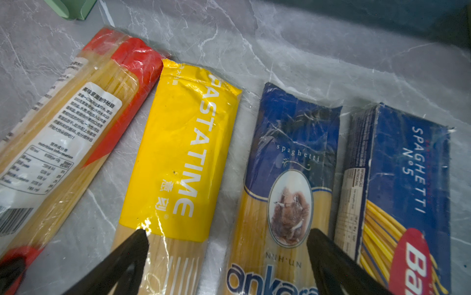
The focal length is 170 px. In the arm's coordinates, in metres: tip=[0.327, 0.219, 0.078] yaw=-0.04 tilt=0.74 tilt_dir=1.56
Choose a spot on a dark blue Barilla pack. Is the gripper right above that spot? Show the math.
Dark blue Barilla pack: pixel (393, 228)
Where the gripper would land: (230, 219)
Offset right in the image ≈ 0.119 m
Offset up in the image ≈ -0.001 m
Image right, in the arm's axes = (cos(yaw), sin(yaw)) = (cos(-0.04), sin(-0.04)) = (0.999, -0.040)
Image up, in the arm's axes = (-sin(yaw), cos(yaw)) = (0.040, 0.999)
Move = offset right × image right + offset up × image up = 0.119 × (0.999, -0.040) + (-0.001) × (0.040, 0.999) = (0.119, -0.006) m
New position = tip + move = (0.327, 0.219) + (0.119, -0.006) = (0.446, 0.213) m
Length of the move = √(0.119² + (-0.006)²) = 0.119 m
Lined up (within 0.02 m)? 0.119 ≥ 0.02, so no
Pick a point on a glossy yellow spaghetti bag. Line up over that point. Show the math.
Glossy yellow spaghetti bag: pixel (169, 206)
Where the gripper would land: (230, 219)
Offset right in the image ≈ -0.048 m
Offset up in the image ≈ 0.013 m
Image right, in the arm's axes = (cos(yaw), sin(yaw)) = (cos(-0.04), sin(-0.04)) = (0.999, -0.040)
Image up, in the arm's axes = (-sin(yaw), cos(yaw)) = (0.040, 0.999)
Move = offset right × image right + offset up × image up = -0.048 × (0.999, -0.040) + 0.013 × (0.040, 0.999) = (-0.047, 0.015) m
New position = tip + move = (0.327, 0.219) + (-0.047, 0.015) = (0.280, 0.234) m
Length of the move = √((-0.047)² + 0.015²) = 0.049 m
Lined up already (within 0.02 m)? 0.049 ≥ 0.02, so no
